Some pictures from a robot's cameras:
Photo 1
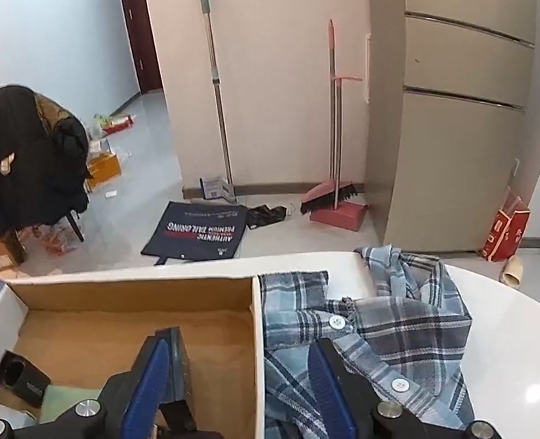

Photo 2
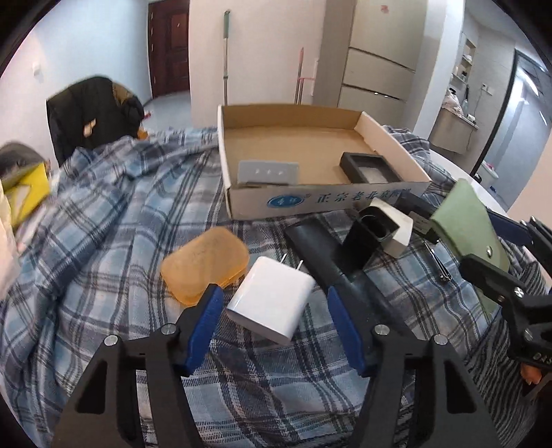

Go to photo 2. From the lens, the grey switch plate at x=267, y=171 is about sixteen centimetres away.
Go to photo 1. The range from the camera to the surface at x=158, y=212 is one hundred seventy-two centimetres.
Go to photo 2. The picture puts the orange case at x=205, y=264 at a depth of fourteen centimetres.
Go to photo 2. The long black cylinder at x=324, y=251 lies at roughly sixteen centimetres from the camera.
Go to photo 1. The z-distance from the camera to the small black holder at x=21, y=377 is seventeen centimetres.
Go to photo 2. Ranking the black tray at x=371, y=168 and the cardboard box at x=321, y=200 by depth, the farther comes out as the black tray.
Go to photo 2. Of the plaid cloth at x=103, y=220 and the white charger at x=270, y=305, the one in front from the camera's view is the white charger.
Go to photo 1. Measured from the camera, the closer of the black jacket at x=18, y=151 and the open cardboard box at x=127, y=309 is the open cardboard box.
